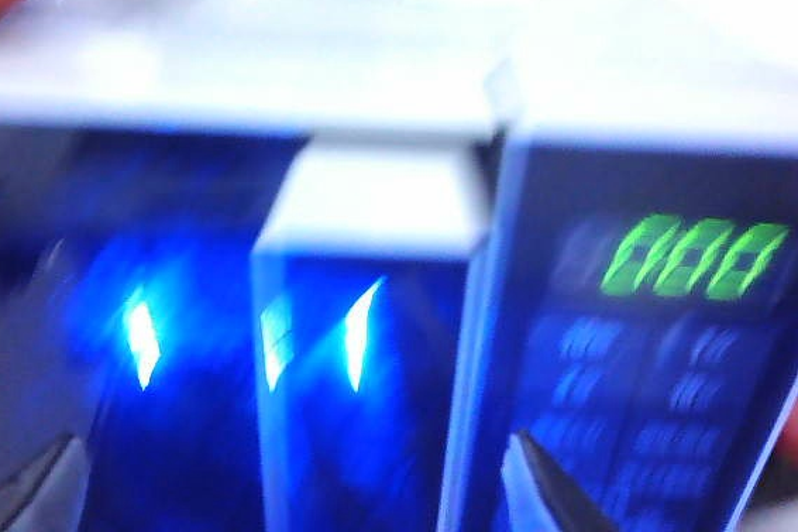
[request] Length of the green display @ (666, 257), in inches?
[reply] 1.2 in
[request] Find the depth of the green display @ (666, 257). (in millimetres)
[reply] 134 mm
